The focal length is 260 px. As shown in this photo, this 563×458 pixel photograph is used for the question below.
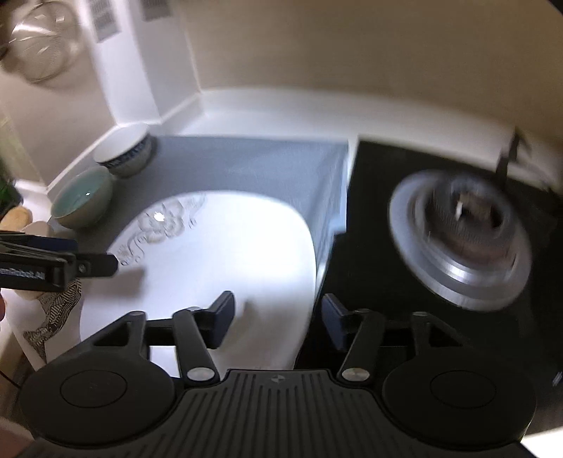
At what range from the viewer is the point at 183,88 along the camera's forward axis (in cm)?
46.3

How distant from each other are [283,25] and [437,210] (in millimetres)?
396

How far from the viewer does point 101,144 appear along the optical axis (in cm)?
39.7

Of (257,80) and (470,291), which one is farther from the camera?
(257,80)

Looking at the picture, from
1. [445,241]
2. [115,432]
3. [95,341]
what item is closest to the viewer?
[115,432]

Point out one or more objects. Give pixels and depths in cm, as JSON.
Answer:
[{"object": "gas burner", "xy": [465, 232], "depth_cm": 21.3}]

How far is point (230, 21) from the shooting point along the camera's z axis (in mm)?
368

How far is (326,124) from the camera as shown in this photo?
42.9 centimetres

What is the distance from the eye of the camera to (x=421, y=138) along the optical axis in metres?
0.378

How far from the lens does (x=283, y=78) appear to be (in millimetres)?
441

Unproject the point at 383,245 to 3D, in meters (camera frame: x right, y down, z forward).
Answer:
(0.108, 0.011, 0.244)

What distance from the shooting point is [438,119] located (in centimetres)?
36.9

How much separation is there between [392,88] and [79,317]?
579mm

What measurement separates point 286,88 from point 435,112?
288mm

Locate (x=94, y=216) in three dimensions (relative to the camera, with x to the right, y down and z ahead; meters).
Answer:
(-0.257, -0.027, 0.309)

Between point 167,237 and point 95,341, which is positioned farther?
point 167,237

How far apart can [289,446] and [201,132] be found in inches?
20.29

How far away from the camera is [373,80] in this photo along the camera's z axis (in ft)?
1.251
